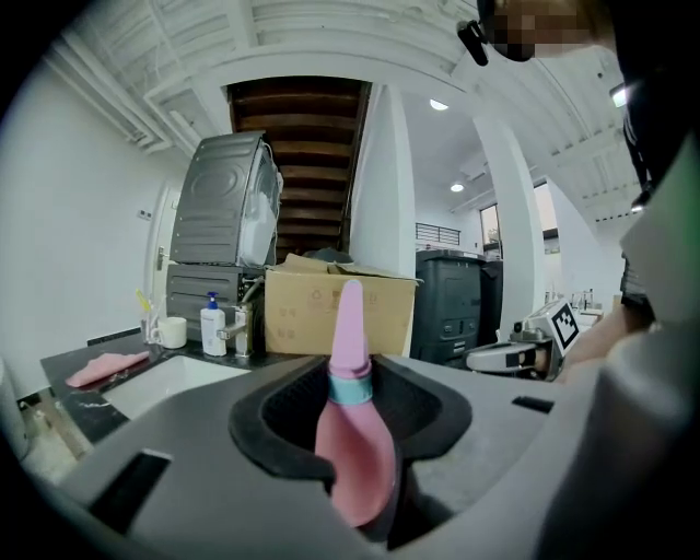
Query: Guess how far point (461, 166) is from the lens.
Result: 3.812 meters
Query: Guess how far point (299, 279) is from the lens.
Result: 0.504 meters
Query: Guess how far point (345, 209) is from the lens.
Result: 2.084 meters
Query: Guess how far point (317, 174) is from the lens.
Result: 1.667 meters
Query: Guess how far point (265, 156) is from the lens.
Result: 0.845 meters
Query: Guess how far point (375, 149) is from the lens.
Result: 1.233 meters
